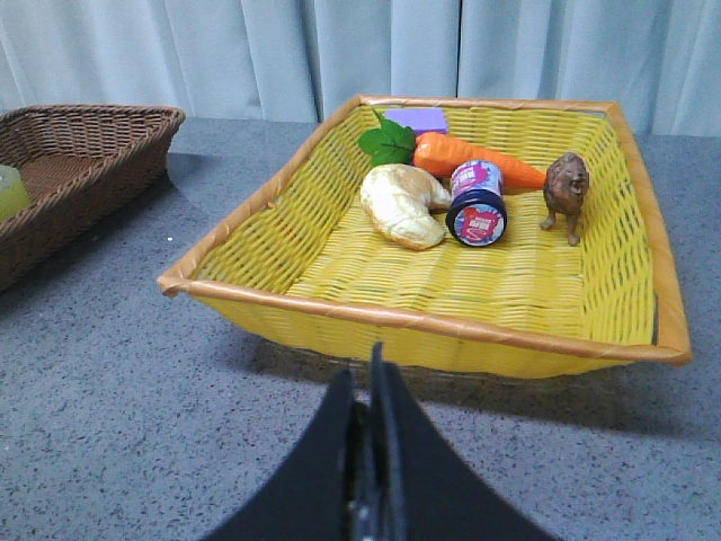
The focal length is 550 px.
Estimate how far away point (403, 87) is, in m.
0.731
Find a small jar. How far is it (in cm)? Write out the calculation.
Position in the image: (477, 219)
Edges: (452, 203), (504, 203)
Size in the image = 504 - 452 = 52 px
Physical size ~ 4.2 cm
Depth = focal length * physical size / size in the image = 550 * 4.2 / 52 = 44.4 cm
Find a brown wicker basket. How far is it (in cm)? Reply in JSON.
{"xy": [83, 152], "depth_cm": 69.1}
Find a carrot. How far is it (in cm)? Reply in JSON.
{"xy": [439, 152], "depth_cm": 51.3}
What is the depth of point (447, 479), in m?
0.073
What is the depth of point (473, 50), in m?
0.676
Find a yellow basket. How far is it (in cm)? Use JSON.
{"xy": [296, 267], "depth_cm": 44.5}
